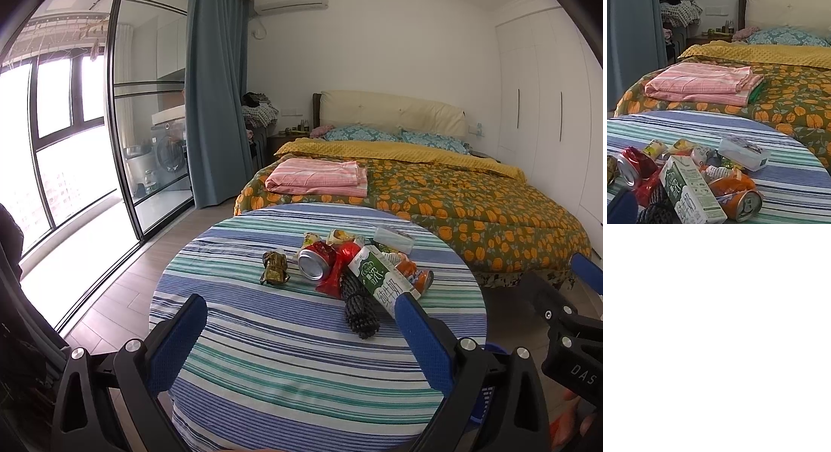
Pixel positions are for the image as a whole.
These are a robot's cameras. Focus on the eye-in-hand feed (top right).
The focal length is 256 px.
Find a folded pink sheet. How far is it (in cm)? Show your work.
Location: (701, 84)
Endpoints: (649, 80), (755, 87)
Size in pixels = sqrt((755 - 649)**2 + (87 - 80)**2) = 106 px
Real size ~ 35.7 cm
Depth = focal length * real size / size in pixels = 256 * 35.7 / 106 = 86.2 cm
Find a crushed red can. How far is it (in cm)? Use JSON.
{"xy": [635, 167], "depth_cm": 37.2}
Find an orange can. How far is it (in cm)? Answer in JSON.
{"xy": [743, 202], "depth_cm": 34.8}
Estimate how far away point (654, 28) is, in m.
2.063
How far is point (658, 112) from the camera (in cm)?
74.2
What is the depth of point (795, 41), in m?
2.045
